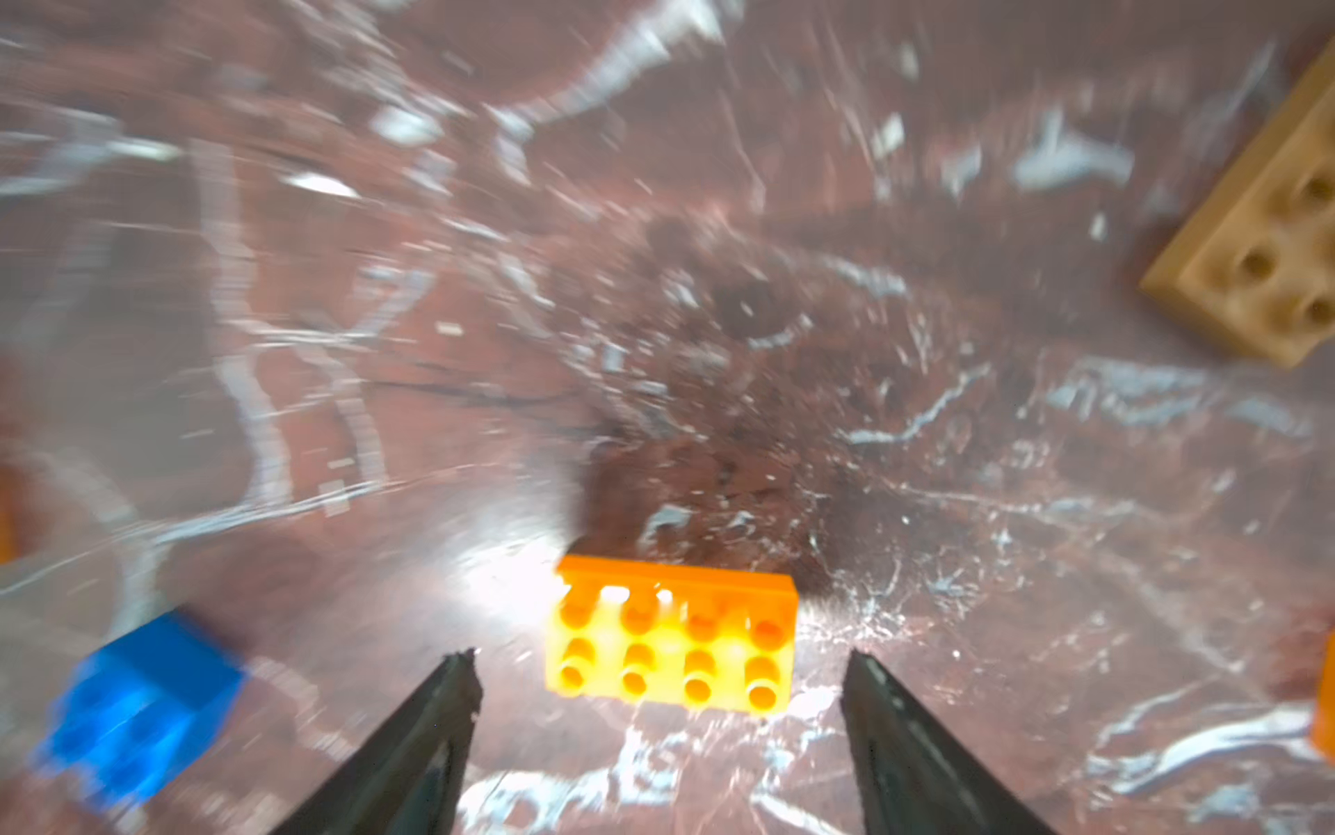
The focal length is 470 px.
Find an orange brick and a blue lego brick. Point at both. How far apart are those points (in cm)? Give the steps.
Orange brick: at (660, 633), depth ≈ 11.4 cm
Blue lego brick: at (141, 711), depth ≈ 13.0 cm
Offset across the image ≈ 14.6 cm
Depth offset = 13.0 - 11.4 = 1.6 cm
Distance = sqrt(offset across the image^2 + depth offset^2) = sqrt(14.6^2 + 1.6^2) = 14.7 cm
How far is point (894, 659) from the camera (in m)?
0.13
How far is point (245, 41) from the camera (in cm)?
11.9
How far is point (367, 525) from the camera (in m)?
0.14
